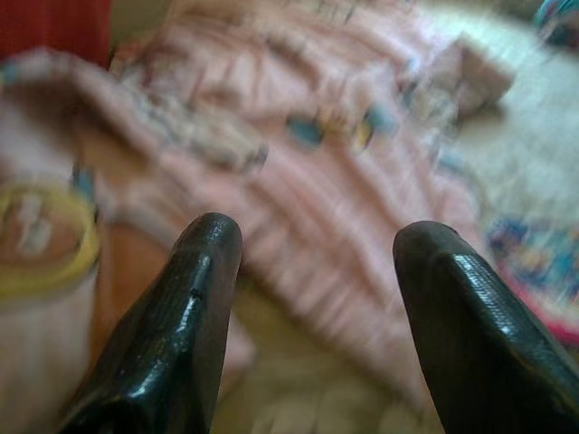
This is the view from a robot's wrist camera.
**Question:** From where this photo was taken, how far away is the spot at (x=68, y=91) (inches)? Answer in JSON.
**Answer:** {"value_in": 10.6}

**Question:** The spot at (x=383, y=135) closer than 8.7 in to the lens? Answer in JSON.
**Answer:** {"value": false}

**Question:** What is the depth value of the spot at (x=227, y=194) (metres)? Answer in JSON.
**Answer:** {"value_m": 0.288}

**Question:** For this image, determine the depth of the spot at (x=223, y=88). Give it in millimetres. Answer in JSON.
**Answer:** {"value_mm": 510}

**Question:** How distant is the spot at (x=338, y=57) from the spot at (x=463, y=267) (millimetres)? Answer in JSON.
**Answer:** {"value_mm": 703}

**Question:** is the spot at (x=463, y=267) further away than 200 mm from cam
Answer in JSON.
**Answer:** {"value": false}

